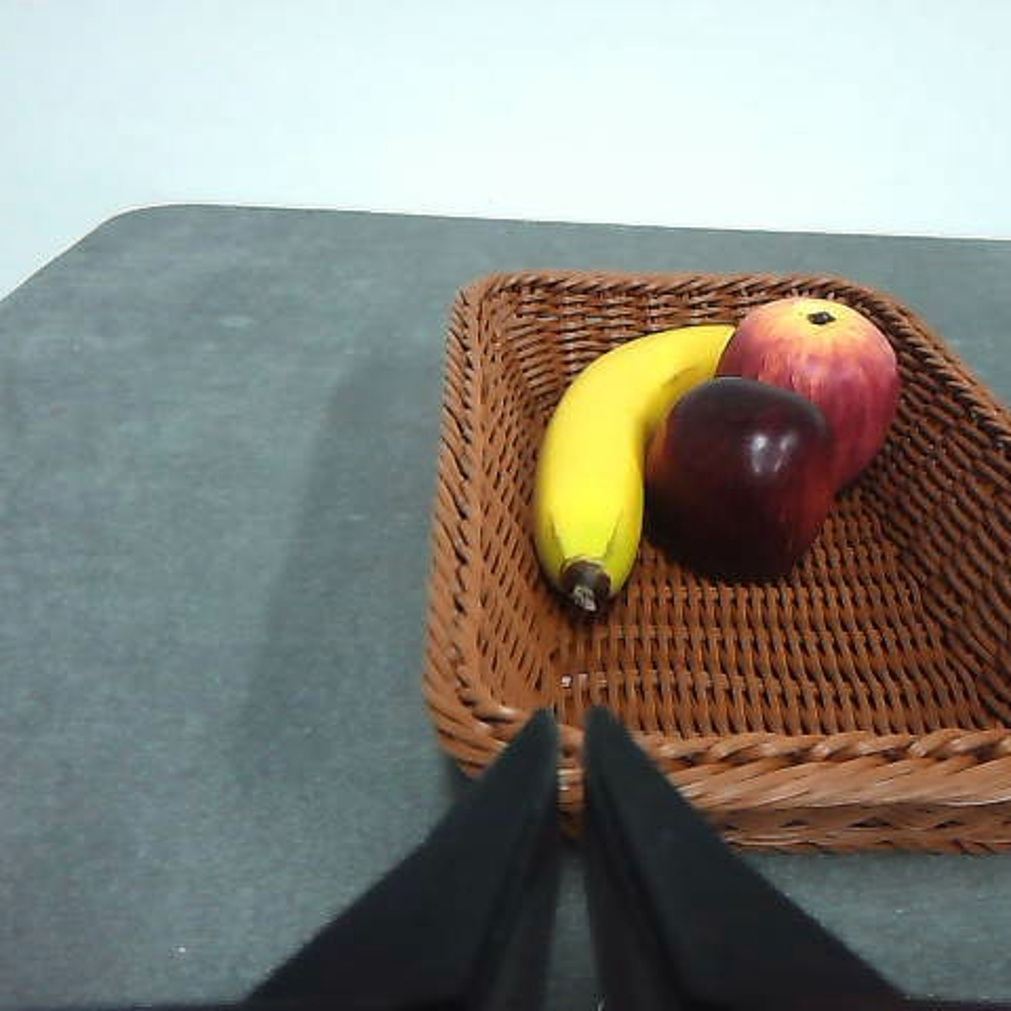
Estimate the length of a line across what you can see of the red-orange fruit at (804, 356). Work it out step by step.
Real size ~ 6.8 cm
Edge pixels: (756, 308), (884, 436)
Size in the image = sqrt((884 - 756)**2 + (436 - 308)**2) = 181 px
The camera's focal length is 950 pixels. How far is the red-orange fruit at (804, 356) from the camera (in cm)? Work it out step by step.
Distance = focal length * real size / size in the image = 950 * 6.8 / 181 = 35.7 cm
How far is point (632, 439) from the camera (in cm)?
33.4
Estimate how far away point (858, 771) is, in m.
0.193
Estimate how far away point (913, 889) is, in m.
0.241
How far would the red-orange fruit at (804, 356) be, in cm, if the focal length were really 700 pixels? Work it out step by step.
Distance = focal length * real size / size in the image = 700 * 6.8 / 181 = 26.3 cm
